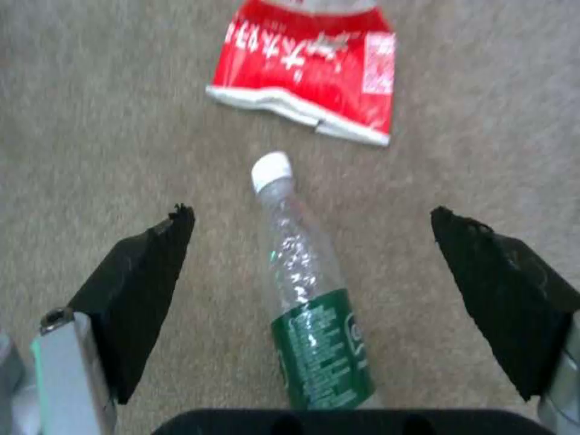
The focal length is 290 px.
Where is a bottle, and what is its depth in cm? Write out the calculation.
Location: (307, 296)
Edges: (271, 291), (339, 273)
Apparent size = sqrt((339 - 271)**2 + (291 - 273)**2) = 70 px
Actual size ~ 5.3 cm
Depth = focal length * actual size / apparent size = 290 * 5.3 / 70 = 22.0 cm
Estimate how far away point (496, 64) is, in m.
0.29
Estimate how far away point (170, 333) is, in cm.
25.8
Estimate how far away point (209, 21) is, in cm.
31.1
